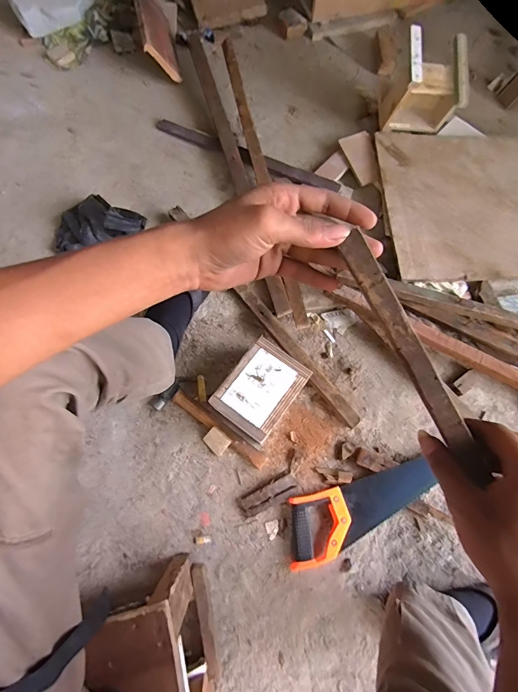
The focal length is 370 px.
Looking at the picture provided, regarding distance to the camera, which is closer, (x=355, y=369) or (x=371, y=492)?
(x=371, y=492)

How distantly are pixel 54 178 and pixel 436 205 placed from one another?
875mm

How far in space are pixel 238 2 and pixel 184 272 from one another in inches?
46.14

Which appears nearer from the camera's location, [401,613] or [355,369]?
[401,613]

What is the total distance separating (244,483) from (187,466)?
0.118 meters

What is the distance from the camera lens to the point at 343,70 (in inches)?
39.62

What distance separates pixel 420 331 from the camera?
0.772 m

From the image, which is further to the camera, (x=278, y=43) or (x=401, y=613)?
(x=278, y=43)

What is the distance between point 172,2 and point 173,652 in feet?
4.795

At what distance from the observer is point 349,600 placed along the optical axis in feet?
2.242

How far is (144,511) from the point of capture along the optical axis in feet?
2.307

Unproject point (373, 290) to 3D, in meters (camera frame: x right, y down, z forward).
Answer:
(0.087, -0.042, 0.282)

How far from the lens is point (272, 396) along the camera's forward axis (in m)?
0.676

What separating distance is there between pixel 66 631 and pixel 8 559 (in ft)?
0.553

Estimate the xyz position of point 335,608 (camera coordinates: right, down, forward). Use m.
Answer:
(0.140, 0.477, 0.678)

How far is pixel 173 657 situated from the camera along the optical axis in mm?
460

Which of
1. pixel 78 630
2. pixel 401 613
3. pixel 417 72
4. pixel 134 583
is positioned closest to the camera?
pixel 78 630

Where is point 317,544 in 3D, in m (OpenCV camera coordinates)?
(0.109, 0.367, 0.690)

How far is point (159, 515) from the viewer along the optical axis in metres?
0.706

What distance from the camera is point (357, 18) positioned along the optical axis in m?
1.021

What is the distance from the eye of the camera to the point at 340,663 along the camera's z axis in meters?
0.651

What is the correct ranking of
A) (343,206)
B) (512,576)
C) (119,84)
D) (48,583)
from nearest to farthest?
1. (512,576)
2. (343,206)
3. (48,583)
4. (119,84)

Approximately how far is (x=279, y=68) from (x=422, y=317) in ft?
2.600
